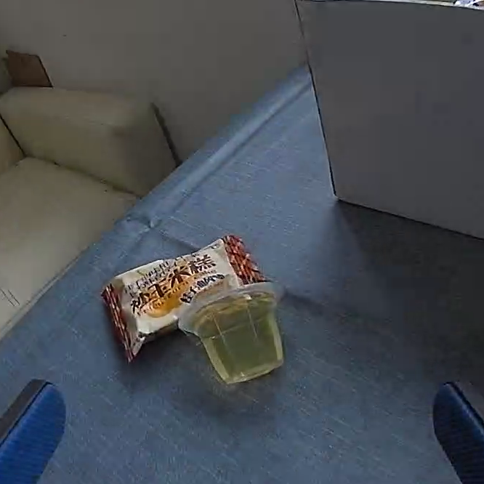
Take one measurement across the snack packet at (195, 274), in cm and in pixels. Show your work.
Real span ≈ 8.1 cm
Opposite edges: (112, 325), (244, 245)
Span in the image = √((244 - 112)² + (325 - 245)²) = 154 px
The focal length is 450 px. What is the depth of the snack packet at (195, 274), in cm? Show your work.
Depth = focal length · real span / span in the image = 450 · 8.1 / 154 = 23.7 cm
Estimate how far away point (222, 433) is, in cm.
17.7
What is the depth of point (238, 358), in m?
0.181
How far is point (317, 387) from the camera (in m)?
0.180
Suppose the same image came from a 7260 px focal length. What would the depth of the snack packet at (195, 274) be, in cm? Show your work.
Depth = focal length · real span / span in the image = 7260 · 8.1 / 154 = 381.9 cm
